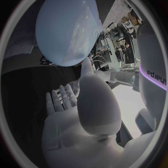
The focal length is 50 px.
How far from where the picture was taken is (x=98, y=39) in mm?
1179

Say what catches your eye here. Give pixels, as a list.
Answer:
- table (25,95)

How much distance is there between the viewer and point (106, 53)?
4.084ft
